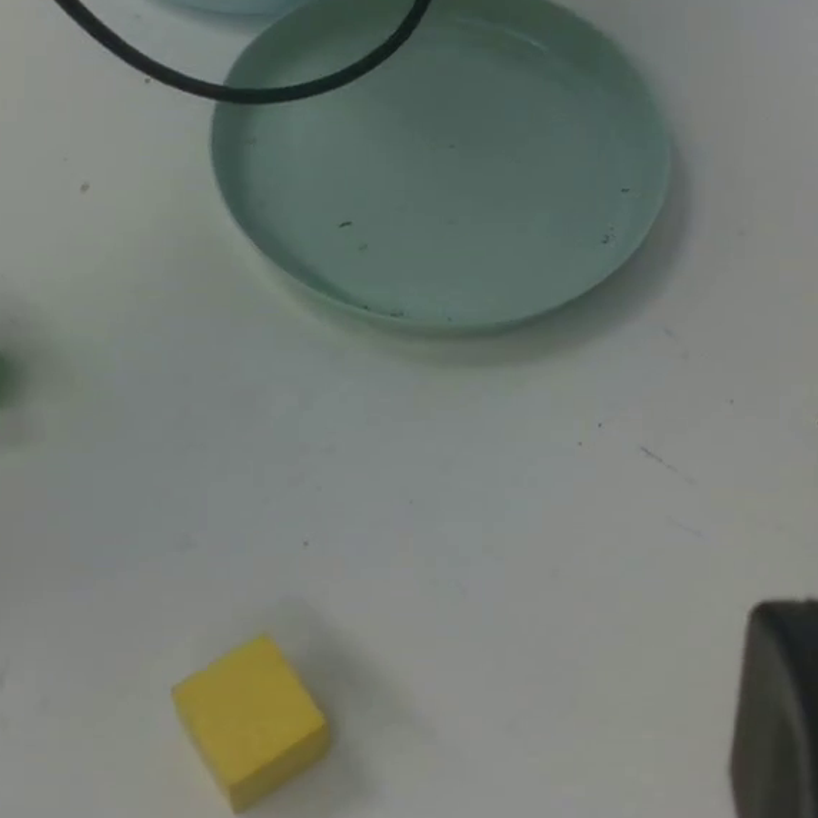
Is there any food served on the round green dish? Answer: No, there isn't.
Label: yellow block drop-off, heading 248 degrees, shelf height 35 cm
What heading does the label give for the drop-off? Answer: The label gives a heading of 248 degrees.
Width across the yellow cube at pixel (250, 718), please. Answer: My estimate is 1.5 in.
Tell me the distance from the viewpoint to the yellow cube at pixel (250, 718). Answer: 15.4 in.
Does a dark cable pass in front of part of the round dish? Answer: Yes, it does.
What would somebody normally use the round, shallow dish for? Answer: Holding or serving food.
